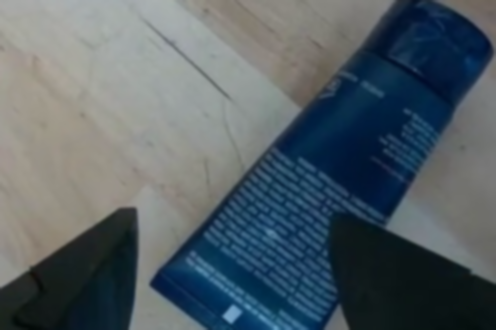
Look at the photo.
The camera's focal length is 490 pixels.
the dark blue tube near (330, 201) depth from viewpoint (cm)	13
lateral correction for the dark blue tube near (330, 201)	right
